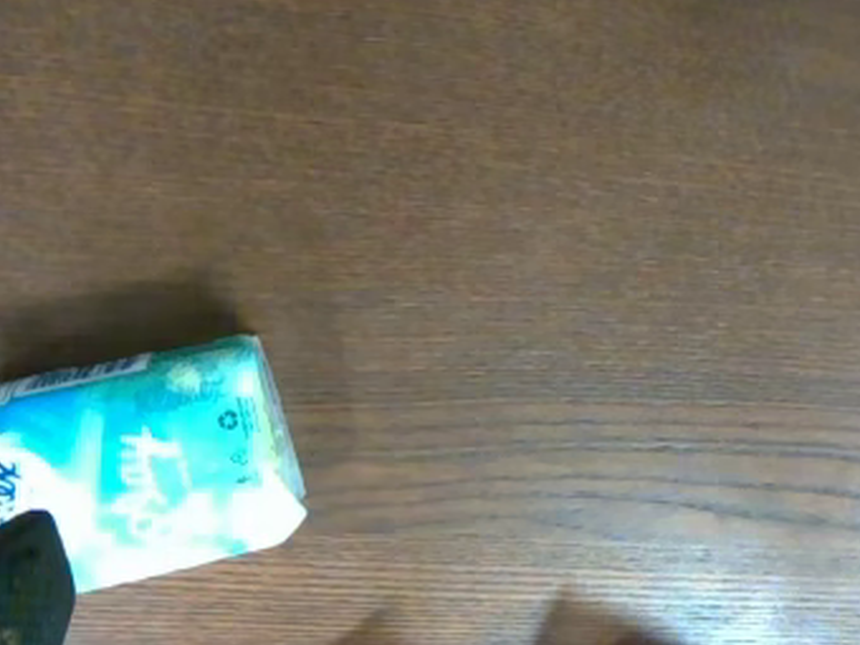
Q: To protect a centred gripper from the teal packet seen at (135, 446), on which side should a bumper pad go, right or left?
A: Left.
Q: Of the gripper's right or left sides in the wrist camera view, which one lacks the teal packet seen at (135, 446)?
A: Right.
